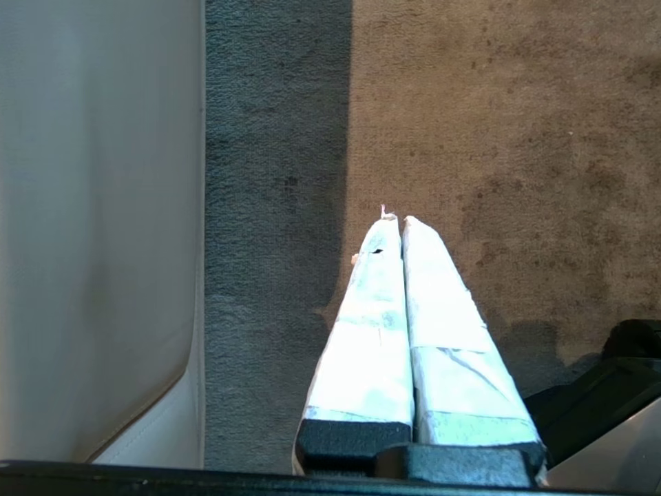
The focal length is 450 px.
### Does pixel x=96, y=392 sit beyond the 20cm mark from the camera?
Yes

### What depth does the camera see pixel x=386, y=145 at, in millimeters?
Depth: 561mm.

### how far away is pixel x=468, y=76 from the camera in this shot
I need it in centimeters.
Estimated at 54.3cm.

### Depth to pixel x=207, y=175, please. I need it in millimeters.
It's about 588mm away.

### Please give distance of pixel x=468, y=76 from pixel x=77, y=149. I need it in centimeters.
Estimated: 46.6cm.

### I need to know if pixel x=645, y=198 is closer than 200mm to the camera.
No

